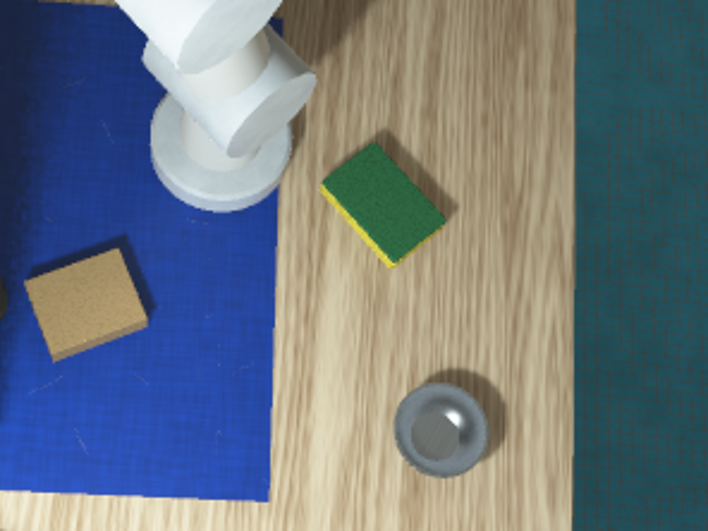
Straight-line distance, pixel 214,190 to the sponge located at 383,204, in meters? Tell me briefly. About 0.16 meters.
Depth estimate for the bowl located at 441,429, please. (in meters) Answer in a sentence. I'd estimate 1.25 meters.
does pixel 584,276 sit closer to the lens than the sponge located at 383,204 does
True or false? false
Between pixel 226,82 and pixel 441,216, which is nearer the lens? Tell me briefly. pixel 226,82
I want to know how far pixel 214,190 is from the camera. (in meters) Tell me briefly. About 1.26 meters.
